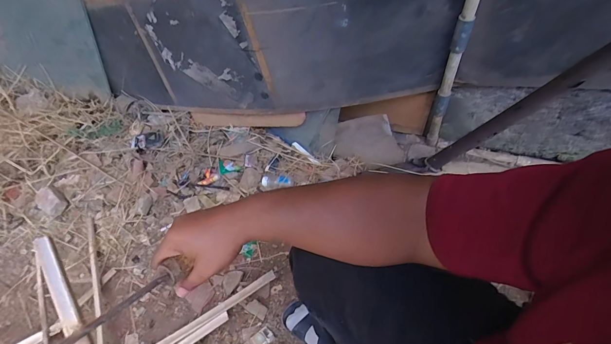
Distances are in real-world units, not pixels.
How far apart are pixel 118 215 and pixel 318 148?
661mm

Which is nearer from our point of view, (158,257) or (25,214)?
(158,257)

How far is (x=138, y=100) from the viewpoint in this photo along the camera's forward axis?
122.8 cm

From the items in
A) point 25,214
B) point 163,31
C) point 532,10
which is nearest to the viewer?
point 532,10

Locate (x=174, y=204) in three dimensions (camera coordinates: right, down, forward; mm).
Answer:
(-418, 103, 1026)

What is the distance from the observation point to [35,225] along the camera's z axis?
40.27 inches

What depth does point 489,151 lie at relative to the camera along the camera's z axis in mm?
1049

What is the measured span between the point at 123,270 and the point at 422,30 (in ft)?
3.40

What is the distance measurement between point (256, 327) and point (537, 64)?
98.2 centimetres

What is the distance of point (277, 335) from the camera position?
2.555 feet

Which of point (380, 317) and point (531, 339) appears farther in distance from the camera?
point (380, 317)

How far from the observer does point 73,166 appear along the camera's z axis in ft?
3.66

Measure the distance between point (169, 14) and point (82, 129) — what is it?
0.58 m

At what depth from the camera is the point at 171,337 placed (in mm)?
754

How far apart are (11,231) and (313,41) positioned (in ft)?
3.61

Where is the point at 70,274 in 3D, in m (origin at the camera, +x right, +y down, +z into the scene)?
(-0.673, 0.292, 0.924)

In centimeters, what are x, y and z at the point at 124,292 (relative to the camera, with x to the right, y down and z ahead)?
(-49.7, 33.0, 88.5)

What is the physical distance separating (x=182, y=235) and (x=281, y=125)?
0.71m

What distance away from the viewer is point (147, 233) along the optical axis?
982mm

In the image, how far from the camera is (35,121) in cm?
118.4

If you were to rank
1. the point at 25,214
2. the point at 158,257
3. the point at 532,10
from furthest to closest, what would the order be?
the point at 25,214 > the point at 532,10 > the point at 158,257

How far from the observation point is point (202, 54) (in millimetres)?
946

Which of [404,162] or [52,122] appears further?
[52,122]
